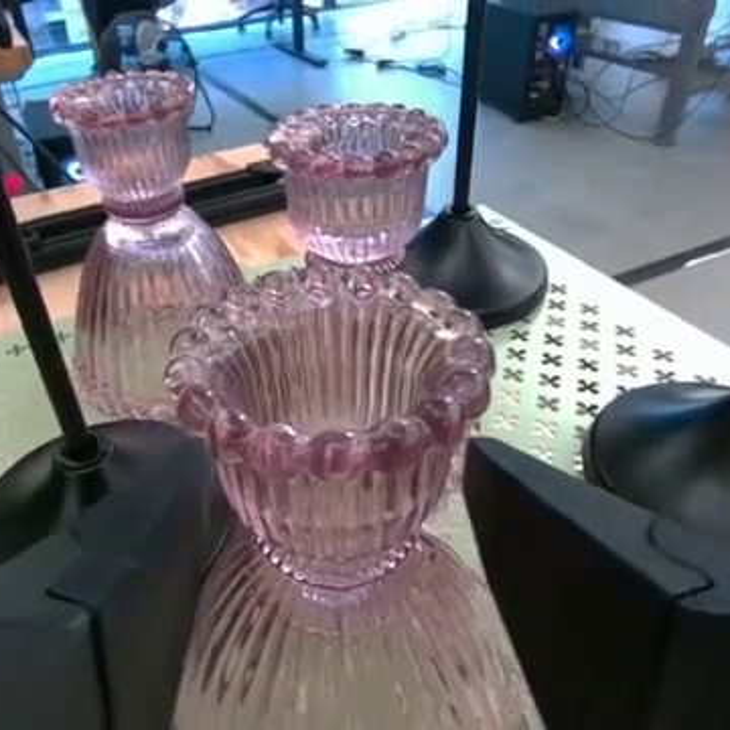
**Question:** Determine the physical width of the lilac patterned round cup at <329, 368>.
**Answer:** About 49mm.

